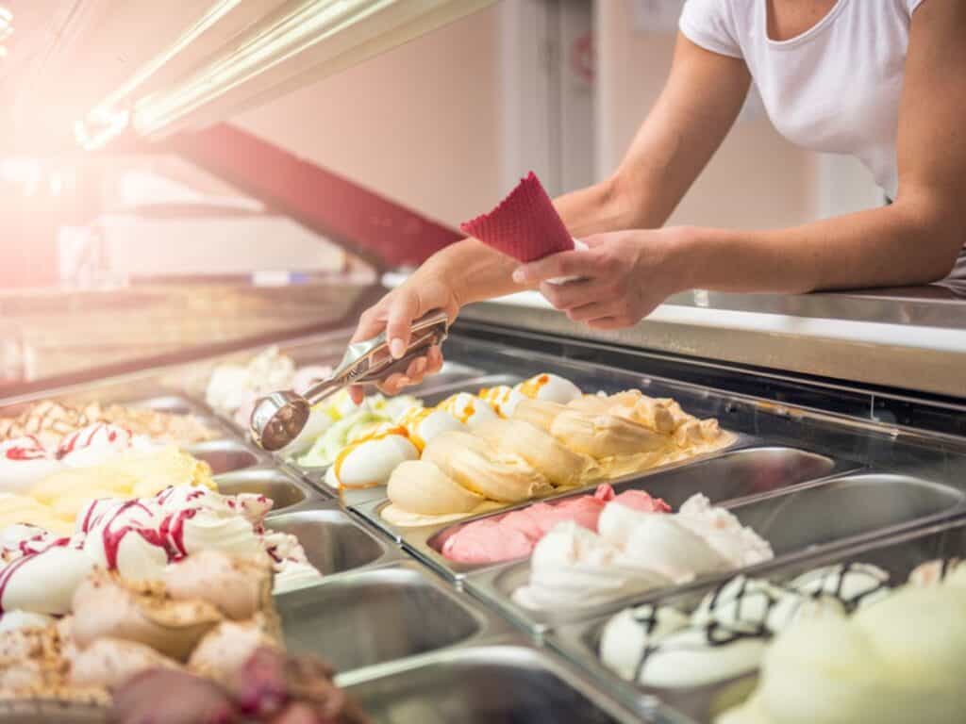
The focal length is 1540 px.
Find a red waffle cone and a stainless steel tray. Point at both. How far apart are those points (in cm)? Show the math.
Red waffle cone: pixel (523, 224), depth ≈ 100.5 cm
Stainless steel tray: pixel (660, 481), depth ≈ 116.5 cm
Offset across the image ≈ 21.0 cm
Depth offset = 116.5 - 100.5 = 16.0 cm
Distance = √(offset across the image² + depth offset²) = √(21.0² + 16.0²) = 26.4 cm
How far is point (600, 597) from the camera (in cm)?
93.8
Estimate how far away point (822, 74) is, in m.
1.369
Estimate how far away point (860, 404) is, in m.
1.165
